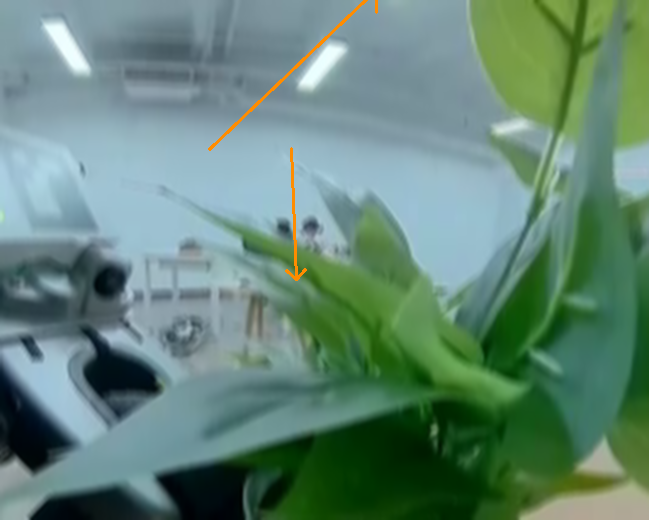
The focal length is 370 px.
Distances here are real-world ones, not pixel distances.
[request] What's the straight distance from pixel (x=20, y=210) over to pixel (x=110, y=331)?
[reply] approximately 3.0 inches
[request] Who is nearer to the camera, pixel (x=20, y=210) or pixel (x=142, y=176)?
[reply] pixel (x=20, y=210)
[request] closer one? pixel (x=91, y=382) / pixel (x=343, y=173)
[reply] pixel (x=91, y=382)
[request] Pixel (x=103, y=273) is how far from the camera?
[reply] approximately 6.8 inches
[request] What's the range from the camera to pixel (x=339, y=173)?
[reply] approximately 210.3 inches
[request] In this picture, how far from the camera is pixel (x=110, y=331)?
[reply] approximately 7.1 inches
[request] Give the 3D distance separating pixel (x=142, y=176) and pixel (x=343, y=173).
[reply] approximately 107.8 inches
